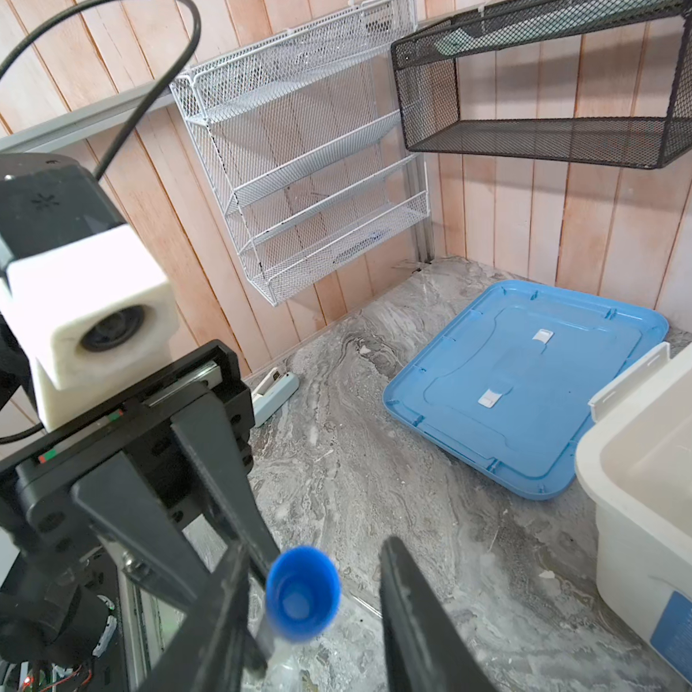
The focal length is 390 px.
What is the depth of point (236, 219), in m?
0.61
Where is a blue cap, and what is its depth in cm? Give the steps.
Pixel: (301, 593)
Opposite edges: (266, 595), (341, 595)
Size in pixels = 341 - 266 = 75 px
Actual size ≈ 1.6 cm
Distance from the camera = focal length * actual size / size in pixels = 390 * 1.6 / 75 = 8.3 cm
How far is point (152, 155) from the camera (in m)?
0.57
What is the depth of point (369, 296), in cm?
86.2
